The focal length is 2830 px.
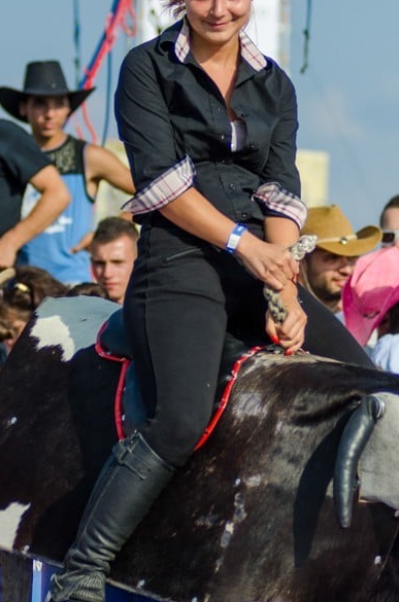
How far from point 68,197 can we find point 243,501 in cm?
687

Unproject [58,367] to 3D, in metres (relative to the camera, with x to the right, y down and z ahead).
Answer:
(-0.40, 0.19, 8.09)

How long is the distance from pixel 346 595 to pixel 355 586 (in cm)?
4

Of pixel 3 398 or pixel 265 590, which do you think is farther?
pixel 3 398

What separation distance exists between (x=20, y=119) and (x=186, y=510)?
349 inches

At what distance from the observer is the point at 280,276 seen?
284 inches

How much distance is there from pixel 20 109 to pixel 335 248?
351 centimetres

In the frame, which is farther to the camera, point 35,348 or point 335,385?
point 35,348

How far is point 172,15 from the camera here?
7933 millimetres

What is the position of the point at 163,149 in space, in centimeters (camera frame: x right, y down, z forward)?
(-10, -40, 747)

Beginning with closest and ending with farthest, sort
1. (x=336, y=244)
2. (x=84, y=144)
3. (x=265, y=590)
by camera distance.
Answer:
(x=265, y=590)
(x=336, y=244)
(x=84, y=144)

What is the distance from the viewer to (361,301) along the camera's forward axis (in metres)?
12.2

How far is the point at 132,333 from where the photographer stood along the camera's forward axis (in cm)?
741

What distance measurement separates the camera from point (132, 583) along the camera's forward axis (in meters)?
7.15

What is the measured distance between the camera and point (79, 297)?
346 inches

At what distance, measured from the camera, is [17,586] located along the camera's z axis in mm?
8491

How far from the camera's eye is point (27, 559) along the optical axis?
831 centimetres

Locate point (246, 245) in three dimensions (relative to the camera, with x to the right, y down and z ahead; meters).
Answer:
(0.12, -0.14, 7.22)

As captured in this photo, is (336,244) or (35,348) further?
(336,244)

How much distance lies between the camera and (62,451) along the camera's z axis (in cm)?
773

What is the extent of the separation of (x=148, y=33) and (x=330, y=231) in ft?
129

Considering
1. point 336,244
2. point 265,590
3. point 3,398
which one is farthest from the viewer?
point 336,244

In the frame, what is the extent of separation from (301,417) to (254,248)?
490mm
